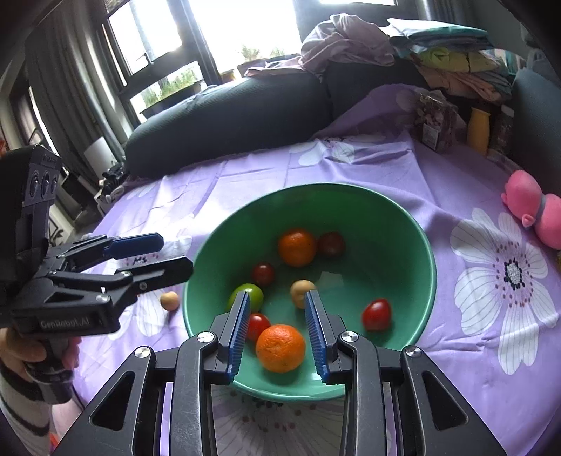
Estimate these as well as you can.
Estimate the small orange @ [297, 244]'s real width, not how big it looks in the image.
The small orange @ [297, 244] is roughly 4.2 cm across.
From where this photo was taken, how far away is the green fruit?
From the viewpoint of this photo, the green fruit is 21.0 cm away.
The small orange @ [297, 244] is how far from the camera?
Measured from the camera, the small orange @ [297, 244] is 22.7 cm away.
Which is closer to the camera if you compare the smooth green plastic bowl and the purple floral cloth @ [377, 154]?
In this photo, of the smooth green plastic bowl and the purple floral cloth @ [377, 154], the one closer to the camera is the smooth green plastic bowl.
